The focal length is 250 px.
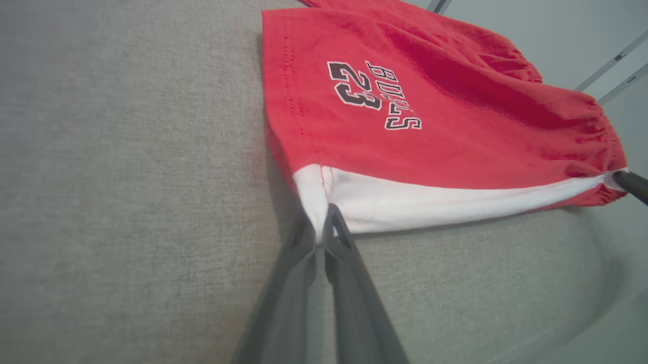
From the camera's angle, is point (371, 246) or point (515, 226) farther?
point (515, 226)

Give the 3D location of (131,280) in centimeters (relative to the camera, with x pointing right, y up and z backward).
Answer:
(-6.3, -3.5, -8.1)

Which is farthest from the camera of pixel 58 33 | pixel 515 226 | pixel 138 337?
pixel 515 226

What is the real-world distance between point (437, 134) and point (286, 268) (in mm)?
144

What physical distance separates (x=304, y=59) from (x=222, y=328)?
5.67 inches

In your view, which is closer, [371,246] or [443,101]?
[371,246]

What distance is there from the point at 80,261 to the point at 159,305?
0.029m

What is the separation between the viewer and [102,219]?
8.5cm

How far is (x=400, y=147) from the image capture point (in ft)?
0.496

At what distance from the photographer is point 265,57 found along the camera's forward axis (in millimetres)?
145

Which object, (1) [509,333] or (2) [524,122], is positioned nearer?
(1) [509,333]

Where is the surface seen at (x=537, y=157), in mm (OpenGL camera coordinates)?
(182, 16, -205)

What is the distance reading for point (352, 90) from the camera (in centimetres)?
15.2

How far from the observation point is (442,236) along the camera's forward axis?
144 mm

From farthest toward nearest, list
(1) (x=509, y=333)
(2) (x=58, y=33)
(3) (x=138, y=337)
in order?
(1) (x=509, y=333), (2) (x=58, y=33), (3) (x=138, y=337)

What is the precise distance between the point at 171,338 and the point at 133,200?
0.164ft

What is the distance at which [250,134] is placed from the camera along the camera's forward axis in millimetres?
123

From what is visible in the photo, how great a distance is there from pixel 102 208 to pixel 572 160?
1.051ft

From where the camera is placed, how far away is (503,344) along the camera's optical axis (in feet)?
0.424

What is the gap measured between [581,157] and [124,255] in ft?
1.074

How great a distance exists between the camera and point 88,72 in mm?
108

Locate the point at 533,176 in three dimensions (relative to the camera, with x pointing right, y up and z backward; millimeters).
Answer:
(164, 0, -189)

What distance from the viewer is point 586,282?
189mm
